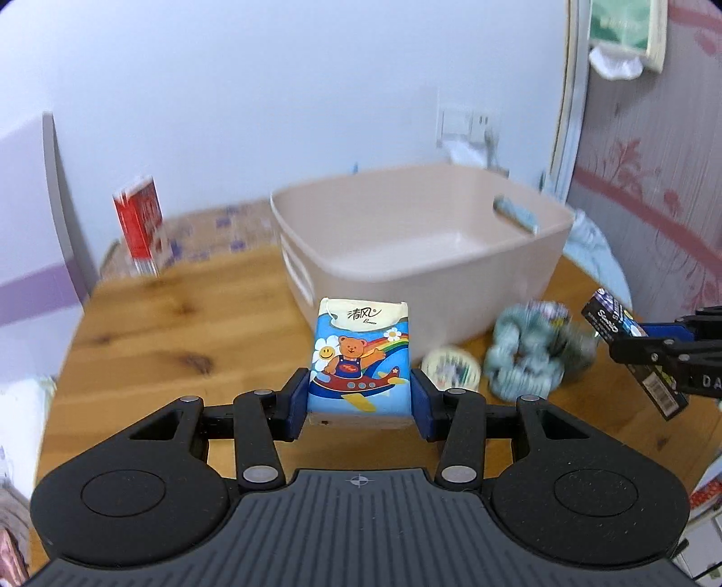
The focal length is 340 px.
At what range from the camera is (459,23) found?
508 mm

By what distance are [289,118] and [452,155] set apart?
0.318 m

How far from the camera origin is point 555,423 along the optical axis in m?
0.079

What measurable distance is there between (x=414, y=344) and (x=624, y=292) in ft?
2.089

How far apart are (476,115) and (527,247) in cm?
55.3

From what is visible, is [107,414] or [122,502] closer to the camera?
[122,502]

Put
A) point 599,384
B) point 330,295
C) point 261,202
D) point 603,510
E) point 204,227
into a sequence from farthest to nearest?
point 261,202, point 204,227, point 599,384, point 330,295, point 603,510

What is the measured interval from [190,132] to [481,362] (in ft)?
1.959

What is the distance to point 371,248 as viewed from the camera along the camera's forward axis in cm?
43.5

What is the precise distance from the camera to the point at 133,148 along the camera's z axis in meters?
0.482

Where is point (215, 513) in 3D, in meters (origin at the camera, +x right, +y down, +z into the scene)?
(-0.026, 0.039, 0.047)

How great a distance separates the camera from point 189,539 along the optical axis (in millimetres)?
39

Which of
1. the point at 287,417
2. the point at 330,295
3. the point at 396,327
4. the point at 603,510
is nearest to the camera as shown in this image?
the point at 603,510

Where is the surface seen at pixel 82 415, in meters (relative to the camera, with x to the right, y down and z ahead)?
(-0.278, 0.119, 0.236)

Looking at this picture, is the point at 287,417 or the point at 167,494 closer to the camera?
the point at 167,494

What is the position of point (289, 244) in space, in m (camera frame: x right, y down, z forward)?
(-0.057, -0.043, 0.271)

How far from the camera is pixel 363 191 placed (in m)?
0.389

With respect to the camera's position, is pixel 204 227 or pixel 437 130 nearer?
pixel 204 227

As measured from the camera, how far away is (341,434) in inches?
9.83

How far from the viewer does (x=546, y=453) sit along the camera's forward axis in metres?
0.062

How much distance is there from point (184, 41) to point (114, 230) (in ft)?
1.313

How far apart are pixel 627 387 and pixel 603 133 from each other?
0.701 m

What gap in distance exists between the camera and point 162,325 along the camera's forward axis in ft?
1.125
